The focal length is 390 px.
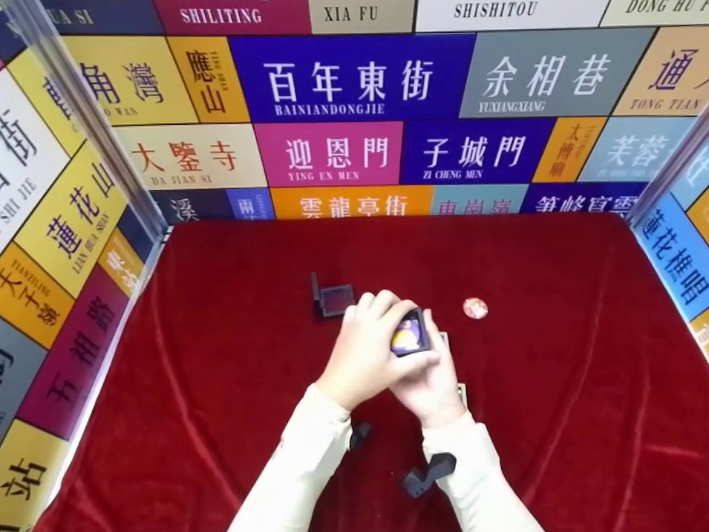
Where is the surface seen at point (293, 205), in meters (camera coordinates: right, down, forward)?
(-0.150, -0.148, 0.972)

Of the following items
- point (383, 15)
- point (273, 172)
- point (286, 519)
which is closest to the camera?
point (286, 519)

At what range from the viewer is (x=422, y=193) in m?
0.944

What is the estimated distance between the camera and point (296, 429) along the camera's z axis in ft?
1.507

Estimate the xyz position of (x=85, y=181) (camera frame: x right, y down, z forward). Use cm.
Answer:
(-52.1, -16.3, 77.8)

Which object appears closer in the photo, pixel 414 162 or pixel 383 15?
pixel 383 15

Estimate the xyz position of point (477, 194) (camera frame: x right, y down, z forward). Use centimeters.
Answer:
(30.0, -17.4, 94.6)

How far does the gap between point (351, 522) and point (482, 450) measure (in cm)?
24.7

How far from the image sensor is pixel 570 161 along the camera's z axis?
2.848 feet

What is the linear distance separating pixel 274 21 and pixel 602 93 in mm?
617

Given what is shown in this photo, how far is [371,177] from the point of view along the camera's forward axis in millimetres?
905

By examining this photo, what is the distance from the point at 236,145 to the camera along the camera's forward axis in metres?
0.845

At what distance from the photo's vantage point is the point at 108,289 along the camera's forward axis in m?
0.846

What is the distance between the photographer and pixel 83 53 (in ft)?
2.308

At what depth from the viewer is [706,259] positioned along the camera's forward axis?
0.793 metres

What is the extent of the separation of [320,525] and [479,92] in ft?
2.574

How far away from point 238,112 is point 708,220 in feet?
3.207

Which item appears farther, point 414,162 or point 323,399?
point 414,162

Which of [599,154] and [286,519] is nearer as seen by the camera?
[286,519]

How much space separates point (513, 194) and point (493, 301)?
30.0 cm

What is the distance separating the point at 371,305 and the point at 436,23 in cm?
47.4

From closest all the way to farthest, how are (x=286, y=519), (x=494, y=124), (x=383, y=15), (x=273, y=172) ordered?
(x=286, y=519), (x=383, y=15), (x=494, y=124), (x=273, y=172)

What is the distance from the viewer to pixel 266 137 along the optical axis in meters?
0.827
